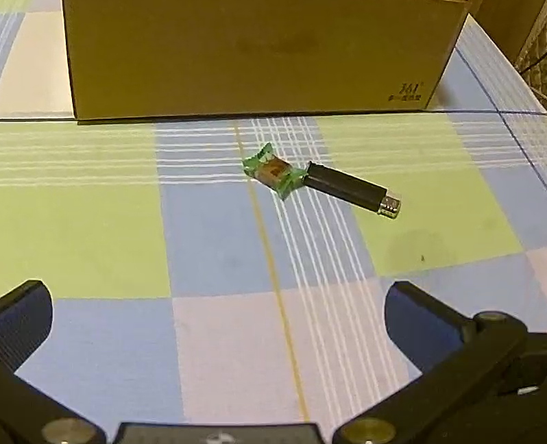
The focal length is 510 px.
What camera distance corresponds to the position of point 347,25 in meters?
0.379

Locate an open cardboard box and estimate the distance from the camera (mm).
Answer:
(261, 48), 378 mm

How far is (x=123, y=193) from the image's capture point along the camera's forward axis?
0.366 meters

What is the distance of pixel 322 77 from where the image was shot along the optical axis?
1.379ft

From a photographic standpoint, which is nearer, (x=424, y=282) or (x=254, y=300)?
(x=254, y=300)

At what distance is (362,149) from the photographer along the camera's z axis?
0.443 meters

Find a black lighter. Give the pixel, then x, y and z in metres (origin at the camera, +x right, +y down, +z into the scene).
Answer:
(353, 187), at (0.063, -0.027, 0.400)

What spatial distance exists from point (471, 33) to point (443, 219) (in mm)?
343

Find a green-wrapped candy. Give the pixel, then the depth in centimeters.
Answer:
(270, 170), 39.1 centimeters

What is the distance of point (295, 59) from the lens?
39.5cm

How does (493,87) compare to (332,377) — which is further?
(493,87)

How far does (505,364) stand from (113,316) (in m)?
0.266

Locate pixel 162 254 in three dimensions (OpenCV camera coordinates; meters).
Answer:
(-0.075, 0.023, 0.341)

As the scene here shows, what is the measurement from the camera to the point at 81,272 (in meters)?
0.319

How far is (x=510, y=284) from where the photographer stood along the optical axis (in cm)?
37.9

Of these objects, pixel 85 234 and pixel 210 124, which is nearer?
pixel 85 234

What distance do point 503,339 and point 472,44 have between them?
0.604 m

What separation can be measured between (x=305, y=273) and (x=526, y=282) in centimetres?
18.8

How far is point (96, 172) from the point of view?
0.373 metres

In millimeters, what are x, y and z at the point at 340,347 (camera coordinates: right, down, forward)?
(44, 81, 324)
